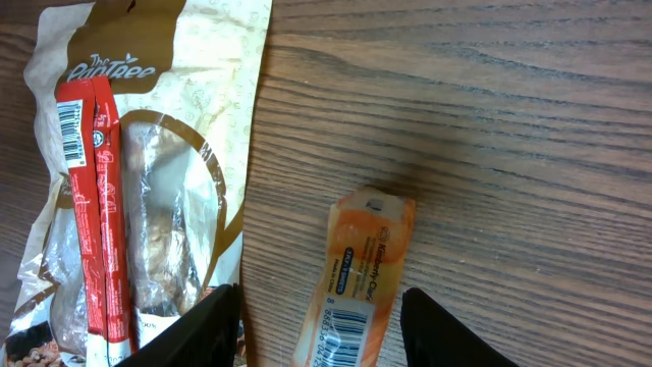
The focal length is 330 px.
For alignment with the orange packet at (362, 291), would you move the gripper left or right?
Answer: Right.
